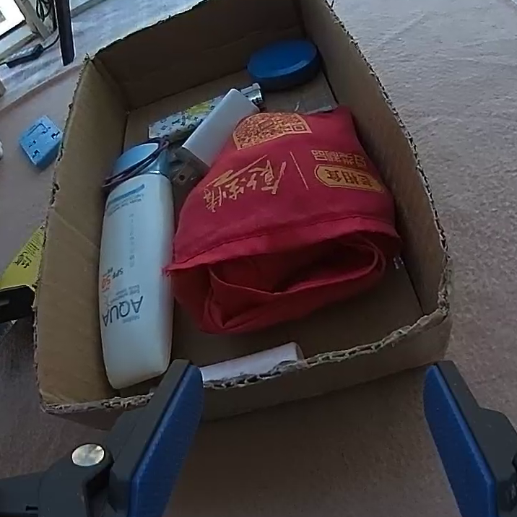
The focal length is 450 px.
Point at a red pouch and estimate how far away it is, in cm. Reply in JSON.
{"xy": [287, 229], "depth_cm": 17.9}
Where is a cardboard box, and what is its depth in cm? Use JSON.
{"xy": [190, 57], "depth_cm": 29.9}
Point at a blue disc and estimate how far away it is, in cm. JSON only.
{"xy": [287, 63], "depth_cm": 28.0}
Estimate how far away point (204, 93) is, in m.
0.310
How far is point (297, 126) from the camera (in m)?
0.204
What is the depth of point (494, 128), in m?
0.248
